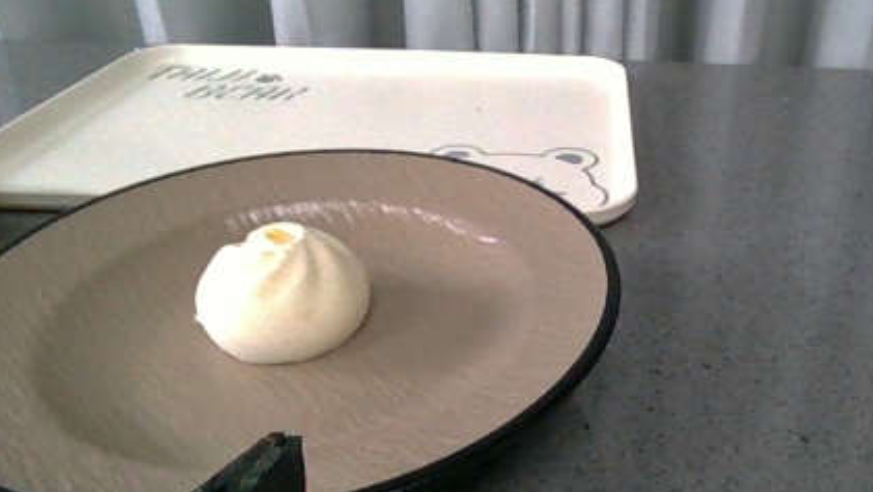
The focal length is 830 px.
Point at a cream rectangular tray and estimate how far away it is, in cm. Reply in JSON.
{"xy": [166, 108], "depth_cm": 58.0}
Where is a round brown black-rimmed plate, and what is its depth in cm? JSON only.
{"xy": [73, 399], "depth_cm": 25.5}
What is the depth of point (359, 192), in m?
0.370
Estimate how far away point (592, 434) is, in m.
0.295
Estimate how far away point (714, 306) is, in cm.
37.0
